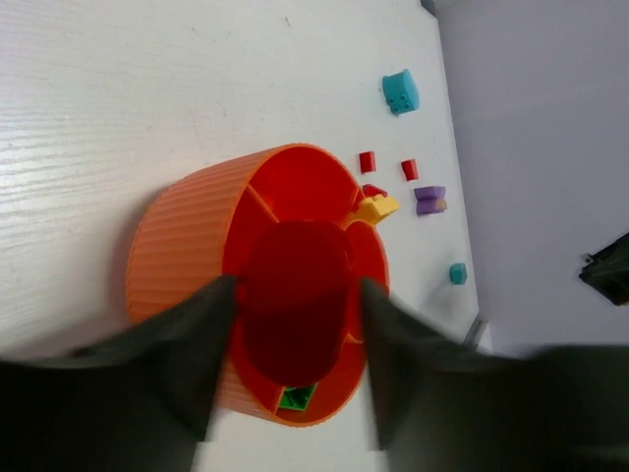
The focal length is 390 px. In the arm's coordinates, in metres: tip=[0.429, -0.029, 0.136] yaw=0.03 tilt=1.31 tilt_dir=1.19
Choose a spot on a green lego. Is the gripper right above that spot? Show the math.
Green lego: at (296, 398)
Going straight down, the gripper lands at: (293, 283)
Offset right in the image ~ 0.056 m
Offset up in the image ~ -0.056 m
Image right, in the arm's axes = (cos(yaw), sin(yaw)) = (cos(0.03), sin(0.03)) = (1.000, 0.030)
Image up, in the arm's axes = (-sin(yaw), cos(yaw)) = (-0.030, 1.000)
Move = offset right * image right + offset up * image up = 0.056 * (1.000, 0.030) + (-0.056) * (-0.030, 1.000) = (0.058, -0.054) m
New position = tip + move = (0.429, -0.029) + (0.058, -0.054) = (0.487, -0.083) m
Length of the move = sqrt(0.058**2 + (-0.054)**2) = 0.079 m
Lined up (within 0.02 m)? 0.079 >= 0.02, so no
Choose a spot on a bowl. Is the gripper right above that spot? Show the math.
Bowl: at (182, 247)
Going straight down, the gripper lands at: (293, 283)
Offset right in the image ~ -0.017 m
Offset up in the image ~ 0.017 m
Image right, in the arm's axes = (cos(yaw), sin(yaw)) = (cos(0.03), sin(0.03)) = (1.000, 0.030)
Image up, in the arm's axes = (-sin(yaw), cos(yaw)) = (-0.030, 1.000)
Move = offset right * image right + offset up * image up = -0.017 * (1.000, 0.030) + 0.017 * (-0.030, 1.000) = (-0.018, 0.016) m
New position = tip + move = (0.429, -0.029) + (-0.018, 0.016) = (0.411, -0.013) m
Length of the move = sqrt((-0.018)**2 + 0.016**2) = 0.024 m
Lined up (within 0.02 m)? 0.024 >= 0.02, so no
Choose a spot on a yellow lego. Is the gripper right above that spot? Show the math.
Yellow lego: at (375, 206)
Going straight down, the gripper lands at: (293, 283)
Offset right in the image ~ 0.083 m
Offset up in the image ~ 0.051 m
Image right, in the arm's axes = (cos(yaw), sin(yaw)) = (cos(0.03), sin(0.03)) = (1.000, 0.030)
Image up, in the arm's axes = (-sin(yaw), cos(yaw)) = (-0.030, 1.000)
Move = offset right * image right + offset up * image up = 0.083 * (1.000, 0.030) + 0.051 * (-0.030, 1.000) = (0.081, 0.053) m
New position = tip + move = (0.429, -0.029) + (0.081, 0.053) = (0.510, 0.024) m
Length of the move = sqrt(0.081**2 + 0.053**2) = 0.097 m
Lined up (within 0.02 m)? 0.097 >= 0.02, so no
